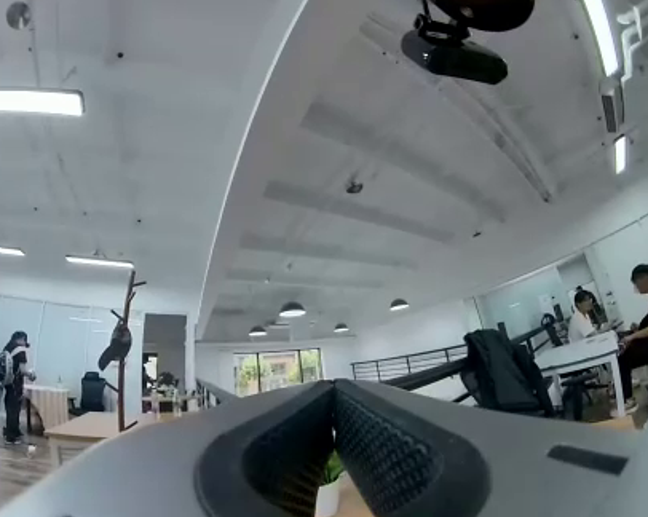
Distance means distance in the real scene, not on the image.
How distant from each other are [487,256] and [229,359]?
756.0 cm

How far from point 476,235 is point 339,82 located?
491.1 cm

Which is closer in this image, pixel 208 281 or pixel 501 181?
pixel 208 281

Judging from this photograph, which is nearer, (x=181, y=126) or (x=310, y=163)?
(x=181, y=126)

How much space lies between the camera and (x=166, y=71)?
1.636 m

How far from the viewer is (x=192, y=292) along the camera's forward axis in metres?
4.808

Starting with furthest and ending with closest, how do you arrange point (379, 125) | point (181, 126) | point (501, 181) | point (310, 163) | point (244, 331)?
1. point (244, 331)
2. point (501, 181)
3. point (310, 163)
4. point (379, 125)
5. point (181, 126)

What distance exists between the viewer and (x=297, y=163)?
2.921 m

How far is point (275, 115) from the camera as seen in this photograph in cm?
94.3

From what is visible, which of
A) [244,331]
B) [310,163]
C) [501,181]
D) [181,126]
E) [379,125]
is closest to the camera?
[181,126]

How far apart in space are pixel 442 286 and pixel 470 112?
5.069 m

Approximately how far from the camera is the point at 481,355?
4.060ft

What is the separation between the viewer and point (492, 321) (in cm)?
584.4

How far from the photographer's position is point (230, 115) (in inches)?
87.05

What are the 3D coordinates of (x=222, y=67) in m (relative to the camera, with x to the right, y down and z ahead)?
(-0.906, -1.704, 1.754)

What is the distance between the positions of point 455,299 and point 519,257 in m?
2.268

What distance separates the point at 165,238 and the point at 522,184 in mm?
6617

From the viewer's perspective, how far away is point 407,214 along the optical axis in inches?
164.48

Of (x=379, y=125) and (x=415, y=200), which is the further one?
(x=415, y=200)

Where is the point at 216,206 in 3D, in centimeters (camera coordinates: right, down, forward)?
(-159.7, -77.7, 339.1)

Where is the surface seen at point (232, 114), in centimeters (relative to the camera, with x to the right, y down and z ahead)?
(-94.1, -148.5, 219.8)

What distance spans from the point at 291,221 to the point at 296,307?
5.458ft

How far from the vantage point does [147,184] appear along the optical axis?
2.776 meters
